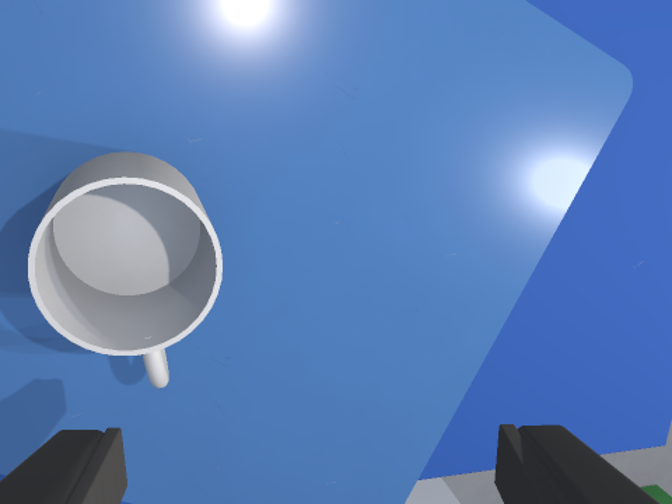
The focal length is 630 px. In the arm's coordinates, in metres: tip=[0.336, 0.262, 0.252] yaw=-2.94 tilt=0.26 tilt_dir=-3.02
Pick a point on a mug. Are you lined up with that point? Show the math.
Mug: at (126, 259)
Spot straight below the gripper: (178, 161)
Error right in the image ≈ -0.035 m
Error up in the image ≈ -0.056 m
Image right, in the arm's axes = (cos(yaw), sin(yaw)) = (cos(-2.94), sin(-2.94)) = (-0.980, -0.200)
Image up, in the arm's axes = (-sin(yaw), cos(yaw)) = (0.200, -0.980)
Move = error right × image right + error up × image up = -0.035 × (-0.980, -0.200) + (-0.056) × (0.200, -0.980) = (0.023, 0.062) m
Target = tip + move = (0.336, 0.262) + (0.023, 0.062) = (0.359, 0.324) m
Distance to move = √(0.023² + 0.062²) = 0.066 m
Lined up (within 0.02 m)? 0.066 ≥ 0.02, so no
